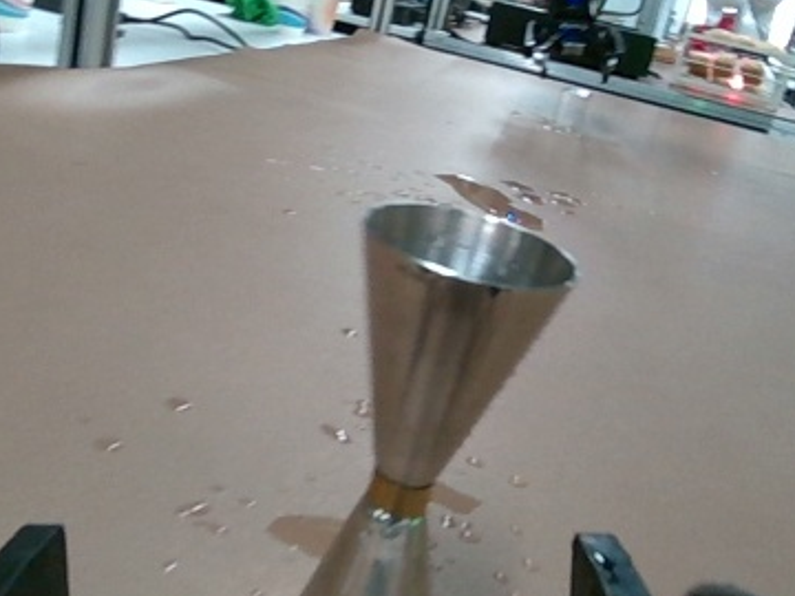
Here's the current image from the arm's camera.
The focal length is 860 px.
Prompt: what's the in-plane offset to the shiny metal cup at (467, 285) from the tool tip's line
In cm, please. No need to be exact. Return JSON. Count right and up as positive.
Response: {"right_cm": 3, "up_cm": 5}

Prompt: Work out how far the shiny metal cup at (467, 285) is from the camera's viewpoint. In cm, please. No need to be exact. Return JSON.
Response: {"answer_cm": 18}

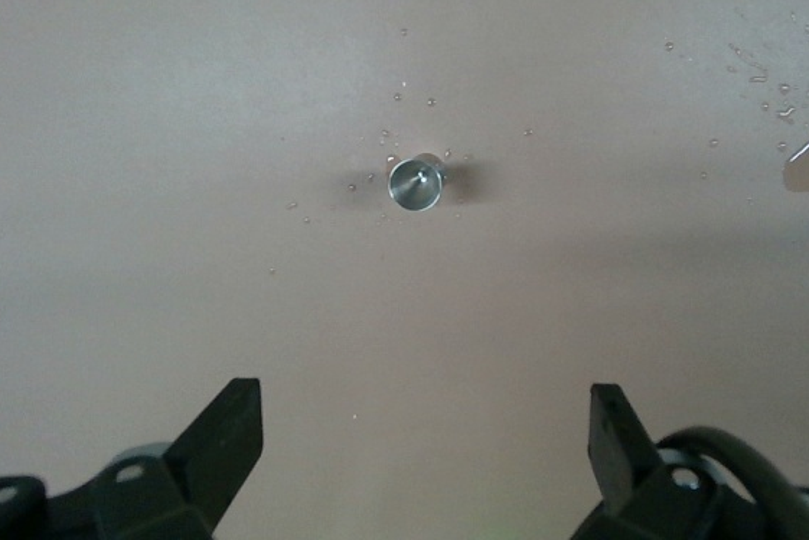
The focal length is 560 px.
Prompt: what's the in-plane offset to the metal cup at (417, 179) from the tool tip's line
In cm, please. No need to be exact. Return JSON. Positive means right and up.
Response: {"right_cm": -3, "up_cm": 5}

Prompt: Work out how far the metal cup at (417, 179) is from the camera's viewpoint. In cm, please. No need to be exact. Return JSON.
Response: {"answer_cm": 52}

